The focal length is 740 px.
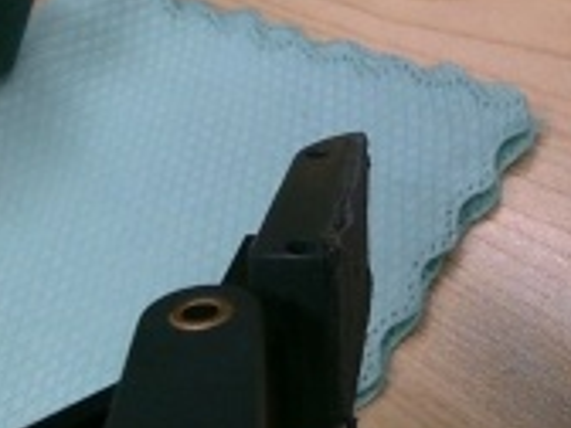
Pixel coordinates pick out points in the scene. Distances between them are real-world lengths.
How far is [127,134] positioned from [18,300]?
1.67 inches

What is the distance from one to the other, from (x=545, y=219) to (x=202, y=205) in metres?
0.071

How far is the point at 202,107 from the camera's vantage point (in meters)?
0.174

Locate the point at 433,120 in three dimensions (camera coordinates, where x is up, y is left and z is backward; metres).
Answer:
(0.020, -0.031, -0.152)

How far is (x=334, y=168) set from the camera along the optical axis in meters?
0.088

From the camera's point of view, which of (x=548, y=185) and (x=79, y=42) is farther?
(x=79, y=42)

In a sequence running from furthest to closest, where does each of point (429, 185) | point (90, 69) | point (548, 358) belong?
point (90, 69)
point (429, 185)
point (548, 358)

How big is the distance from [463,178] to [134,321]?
0.228 feet

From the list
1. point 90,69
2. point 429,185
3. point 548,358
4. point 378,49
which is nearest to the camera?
point 548,358

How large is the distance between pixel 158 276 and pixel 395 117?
58 millimetres

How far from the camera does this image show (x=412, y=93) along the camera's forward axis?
15.7cm

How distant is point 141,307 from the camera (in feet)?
0.500

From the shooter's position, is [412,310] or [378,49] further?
[378,49]

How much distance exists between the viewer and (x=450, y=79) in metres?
0.155

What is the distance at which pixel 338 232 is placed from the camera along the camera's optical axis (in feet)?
0.251

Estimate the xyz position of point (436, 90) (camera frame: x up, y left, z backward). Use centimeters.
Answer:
(2.7, -3.3, -15.5)

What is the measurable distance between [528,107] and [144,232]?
84 millimetres

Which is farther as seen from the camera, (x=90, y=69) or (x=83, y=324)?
(x=90, y=69)

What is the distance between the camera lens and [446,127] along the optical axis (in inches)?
5.91

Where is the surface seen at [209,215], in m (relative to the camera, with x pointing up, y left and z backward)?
(0.000, 0.015, -0.158)

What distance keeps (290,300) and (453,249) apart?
0.072 meters

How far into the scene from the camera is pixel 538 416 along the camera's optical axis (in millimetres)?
119

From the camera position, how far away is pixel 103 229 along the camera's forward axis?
16.5cm
